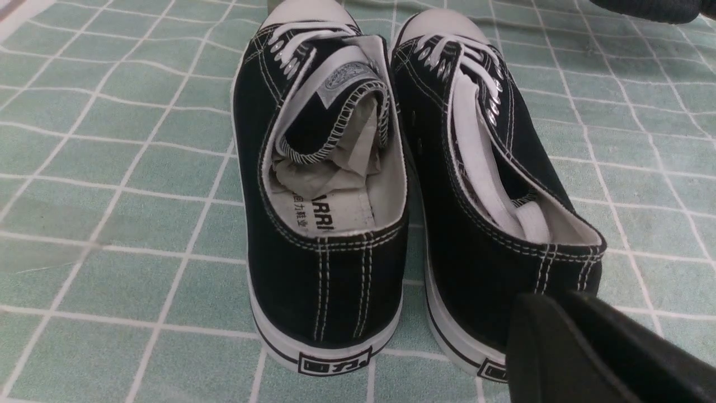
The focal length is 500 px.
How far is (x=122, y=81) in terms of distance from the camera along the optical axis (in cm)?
35.2

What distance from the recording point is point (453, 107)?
0.247m

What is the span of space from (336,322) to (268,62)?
0.538ft

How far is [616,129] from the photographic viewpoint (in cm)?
37.2

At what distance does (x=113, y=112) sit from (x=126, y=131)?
0.023 meters

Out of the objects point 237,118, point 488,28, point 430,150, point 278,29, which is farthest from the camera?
point 488,28

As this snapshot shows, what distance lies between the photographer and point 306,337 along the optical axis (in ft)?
0.640

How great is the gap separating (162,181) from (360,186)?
117 millimetres

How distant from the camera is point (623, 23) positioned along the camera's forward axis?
1.646ft

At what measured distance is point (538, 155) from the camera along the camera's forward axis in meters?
0.259

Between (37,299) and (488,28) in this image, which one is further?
(488,28)

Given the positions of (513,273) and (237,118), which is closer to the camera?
(513,273)

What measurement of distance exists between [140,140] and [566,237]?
249 millimetres

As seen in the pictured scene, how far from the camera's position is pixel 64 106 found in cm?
32.7

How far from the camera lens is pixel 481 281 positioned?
19.6 cm

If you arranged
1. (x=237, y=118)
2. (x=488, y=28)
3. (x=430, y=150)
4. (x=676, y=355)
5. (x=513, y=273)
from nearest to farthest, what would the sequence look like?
1. (x=676, y=355)
2. (x=513, y=273)
3. (x=430, y=150)
4. (x=237, y=118)
5. (x=488, y=28)

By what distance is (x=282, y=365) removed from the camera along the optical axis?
0.221 m

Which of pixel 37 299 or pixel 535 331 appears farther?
pixel 37 299

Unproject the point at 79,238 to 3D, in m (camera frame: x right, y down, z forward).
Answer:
(-0.142, 0.015, 0.257)

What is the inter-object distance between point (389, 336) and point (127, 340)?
114mm

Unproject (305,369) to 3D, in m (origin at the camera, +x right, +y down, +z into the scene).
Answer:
(-0.023, 0.068, 0.212)

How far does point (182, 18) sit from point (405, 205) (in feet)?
1.047

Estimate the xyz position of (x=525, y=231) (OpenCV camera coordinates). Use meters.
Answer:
(0.073, 0.010, 0.224)
